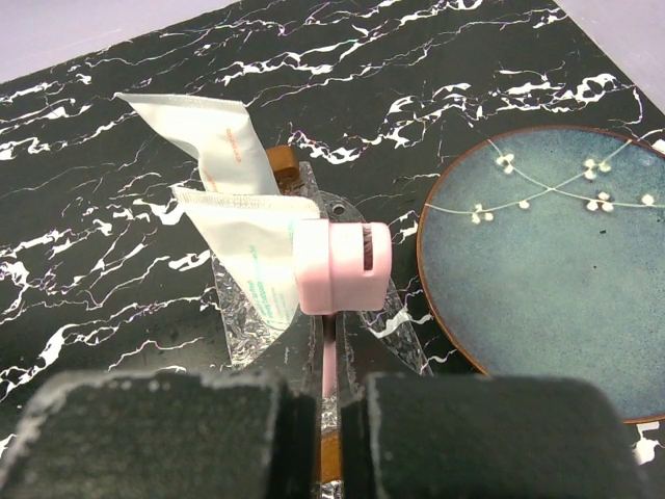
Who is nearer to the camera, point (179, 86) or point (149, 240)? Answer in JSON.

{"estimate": "point (149, 240)"}

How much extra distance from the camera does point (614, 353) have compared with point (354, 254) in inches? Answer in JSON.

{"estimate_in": 6.6}

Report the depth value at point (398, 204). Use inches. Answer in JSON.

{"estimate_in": 12.9}

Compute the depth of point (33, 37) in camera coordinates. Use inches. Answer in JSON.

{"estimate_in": 17.9}

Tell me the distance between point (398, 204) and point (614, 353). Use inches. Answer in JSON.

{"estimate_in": 7.0}

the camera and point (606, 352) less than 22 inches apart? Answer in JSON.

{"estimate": true}

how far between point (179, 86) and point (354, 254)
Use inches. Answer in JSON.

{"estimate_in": 15.5}

